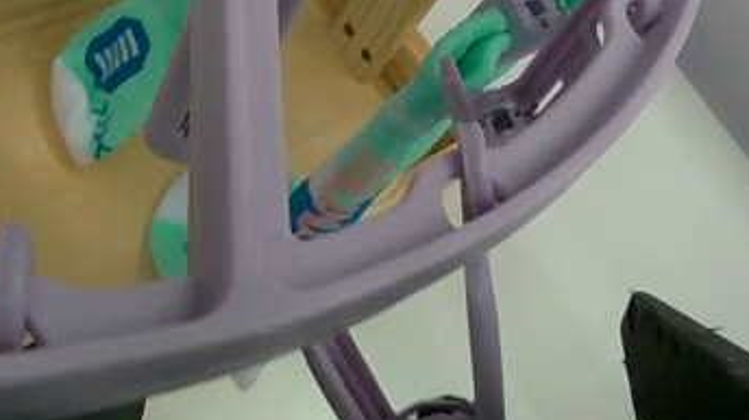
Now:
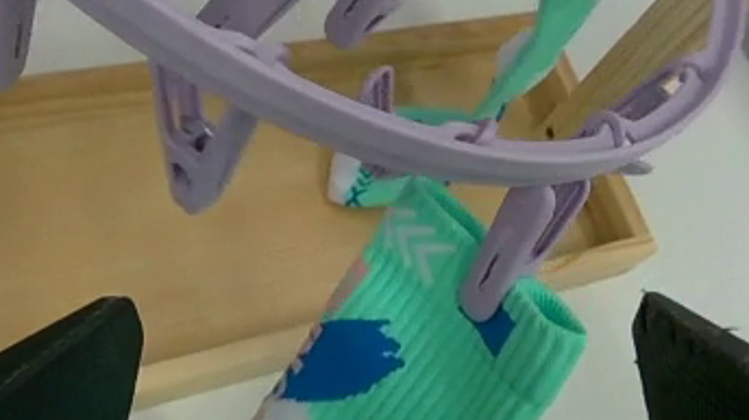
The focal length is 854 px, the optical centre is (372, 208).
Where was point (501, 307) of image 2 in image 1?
moved
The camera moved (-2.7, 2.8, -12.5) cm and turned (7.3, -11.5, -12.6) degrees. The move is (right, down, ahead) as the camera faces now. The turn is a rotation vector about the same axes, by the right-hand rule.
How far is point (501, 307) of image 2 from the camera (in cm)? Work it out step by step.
Same point in image 1: it moved, so can't triangulate
Depth by eye: about 27.0 cm
